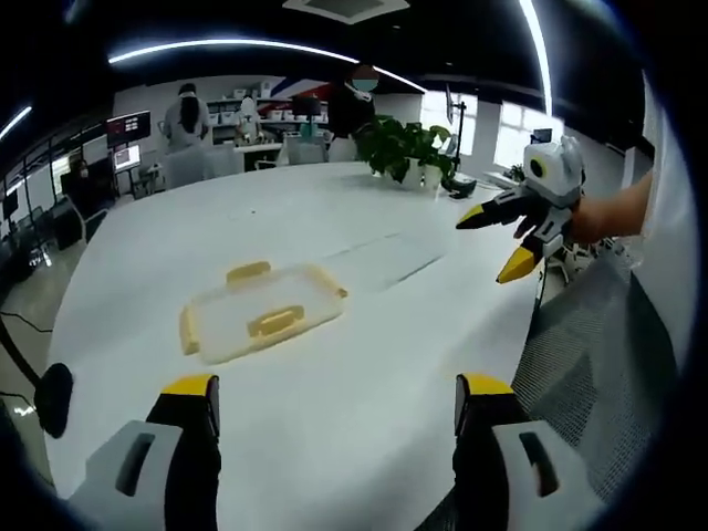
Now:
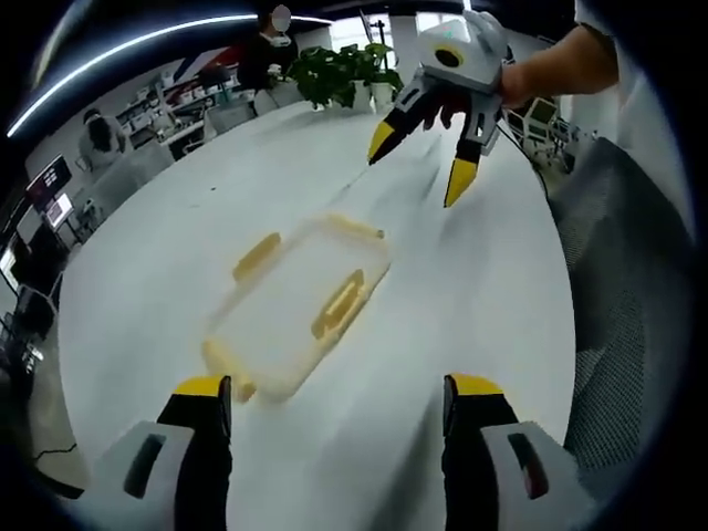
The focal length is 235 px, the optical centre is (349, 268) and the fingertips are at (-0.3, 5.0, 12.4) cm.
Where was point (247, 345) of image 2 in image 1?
[210, 323]
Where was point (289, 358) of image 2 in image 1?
[229, 342]
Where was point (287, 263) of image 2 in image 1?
[266, 286]
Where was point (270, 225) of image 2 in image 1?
[273, 255]
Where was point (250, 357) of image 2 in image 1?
[206, 331]
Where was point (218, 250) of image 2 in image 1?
[229, 257]
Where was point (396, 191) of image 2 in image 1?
[379, 270]
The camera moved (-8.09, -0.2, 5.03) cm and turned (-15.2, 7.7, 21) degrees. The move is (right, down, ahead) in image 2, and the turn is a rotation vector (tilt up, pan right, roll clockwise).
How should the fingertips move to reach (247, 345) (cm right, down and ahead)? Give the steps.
Same point in image 1: (210, 323)
Lens distortion: too large to triangulate
Depth ~ 17.5 cm
Right of the camera ~ -8.4 cm
Down from the camera ~ 6.4 cm
From the fingertips = (right, down, depth) - fingertips = (-8.4, 6.4, 17.5) - (-0.3, 5.0, 12.4) = (-8.1, 1.4, 5.1) cm
Between the fingers? no
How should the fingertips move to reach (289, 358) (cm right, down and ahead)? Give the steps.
Same point in image 1: (229, 342)
Lens distortion: too large to triangulate
Depth ~ 16.5 cm
Right of the camera ~ -4.5 cm
Down from the camera ~ 6.9 cm
From the fingertips = (right, down, depth) - fingertips = (-4.5, 6.9, 16.5) - (-0.3, 5.0, 12.4) = (-4.2, 1.9, 4.1) cm
Between the fingers? no
